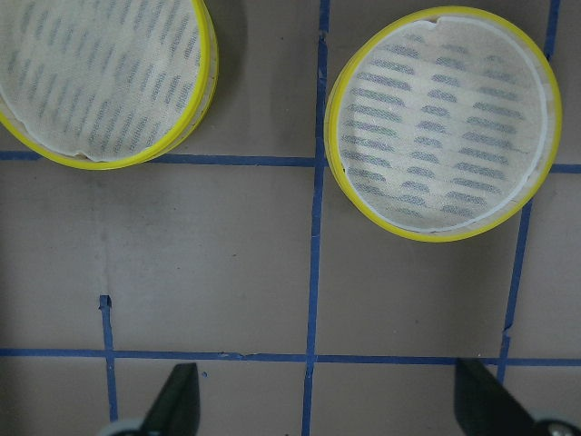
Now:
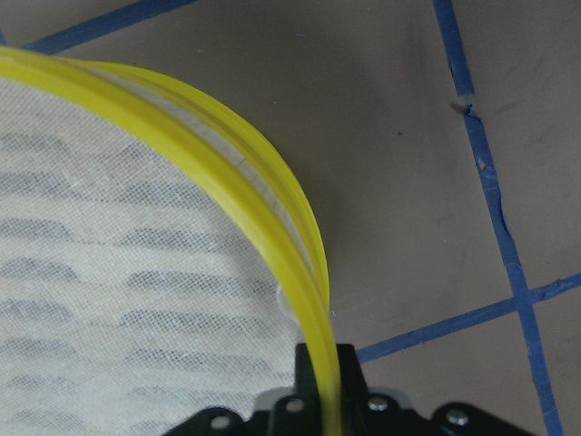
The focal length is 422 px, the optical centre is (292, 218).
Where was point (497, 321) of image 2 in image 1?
[302, 167]
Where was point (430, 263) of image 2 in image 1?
[276, 119]
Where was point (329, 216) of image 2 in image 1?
[229, 70]
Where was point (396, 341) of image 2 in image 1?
[243, 157]
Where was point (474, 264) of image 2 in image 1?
[299, 129]
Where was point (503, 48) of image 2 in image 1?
[350, 13]
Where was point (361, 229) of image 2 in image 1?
[244, 84]
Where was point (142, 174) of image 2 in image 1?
out of view
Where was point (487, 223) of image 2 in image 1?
[313, 108]
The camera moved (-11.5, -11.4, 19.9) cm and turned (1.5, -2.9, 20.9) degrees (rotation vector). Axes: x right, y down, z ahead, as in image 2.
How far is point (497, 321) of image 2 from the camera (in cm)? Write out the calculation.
Same point in image 1: (302, 167)
Lens distortion: small
Without the rotation = (302, 167) rotated by (-1.5, 2.9, -20.9) degrees = (306, 174)
Parallax in x = 306 − 497 = -191 px
Pixels from centre = 306 − 292 = 14 px
Depth = (focal length × move right − pixels from centre × move ahead) / parallax = (422 × (-11.5) − 14 × 19.9) / (-191) = (-4853 − 278.6) / (-191) = -5131.6 / (-191) = 26.9 cm
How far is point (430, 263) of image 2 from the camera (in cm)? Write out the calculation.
Same point in image 1: (276, 119)
Lens distortion: small
Without the rotation = (276, 119) rotated by (-1.5, 2.9, -20.9) degrees = (265, 139)
Parallax in x = 265 − 430 = -165 px
Pixels from centre = 265 − 292 = -27 px
Depth = (focal length × move right − pixels from centre × move ahead) / parallax = (422 × (-11.5) − (-27) × 19.9) / (-165) = (-4853 − (-537.3)) / (-165) = -4315.7 / (-165) = 26.2 cm
